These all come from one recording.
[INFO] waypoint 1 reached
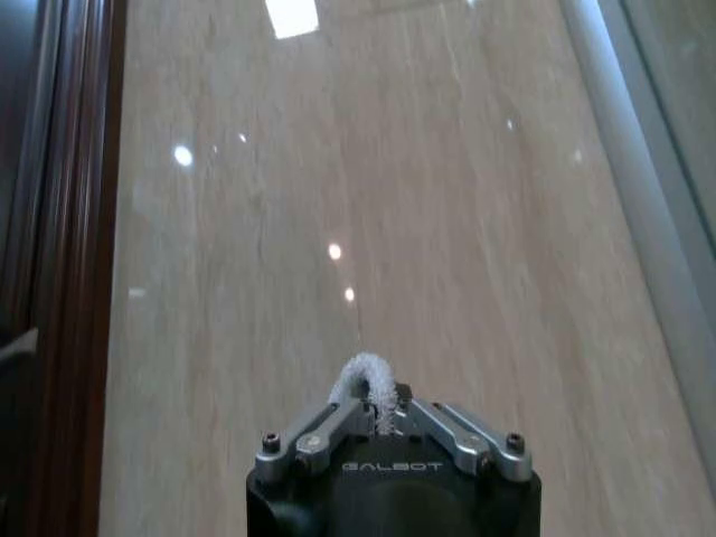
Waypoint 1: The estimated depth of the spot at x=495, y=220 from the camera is 33.5 cm.
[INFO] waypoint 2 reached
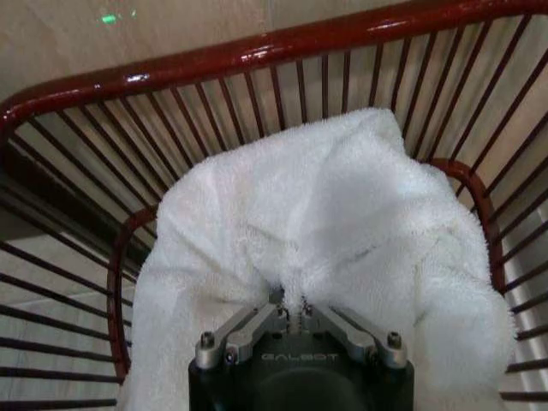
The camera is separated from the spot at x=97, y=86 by 19.4 cm.
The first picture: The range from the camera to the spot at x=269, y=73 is 38.5 cm.
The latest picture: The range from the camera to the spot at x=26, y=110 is 19.6 cm.
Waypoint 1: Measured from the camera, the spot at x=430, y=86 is 37.1 cm away.
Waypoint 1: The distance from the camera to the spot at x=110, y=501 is 29.7 cm.
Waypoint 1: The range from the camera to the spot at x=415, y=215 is 34.1 cm.
